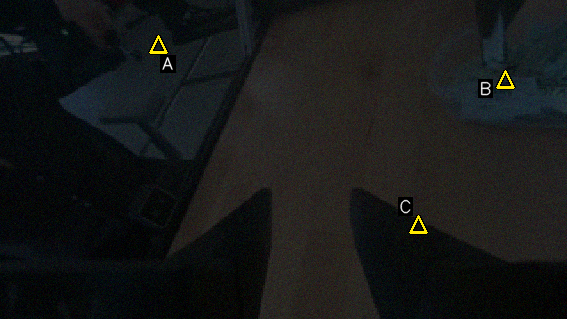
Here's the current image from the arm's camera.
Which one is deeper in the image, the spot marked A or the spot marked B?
The spot marked A.
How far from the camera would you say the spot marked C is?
Around 7.5 centimetres.
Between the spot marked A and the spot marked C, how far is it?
Around 348.7 centimetres.
